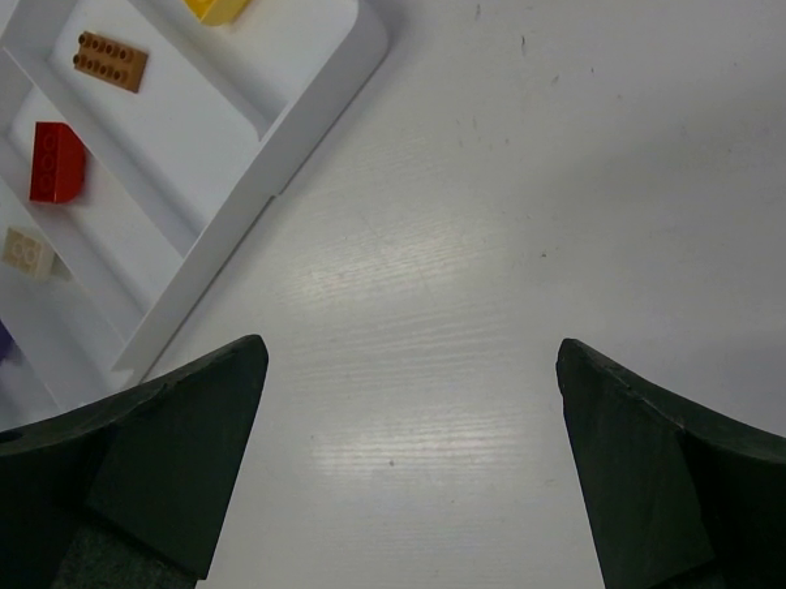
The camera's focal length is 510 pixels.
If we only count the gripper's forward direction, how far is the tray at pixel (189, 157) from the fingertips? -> 9.1 inches.
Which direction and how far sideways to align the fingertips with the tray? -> 6.8 inches to the left.
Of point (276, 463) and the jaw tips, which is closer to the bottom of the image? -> Point (276, 463).
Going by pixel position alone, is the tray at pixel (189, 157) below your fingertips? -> No.
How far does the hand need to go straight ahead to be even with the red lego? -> 9.5 inches.
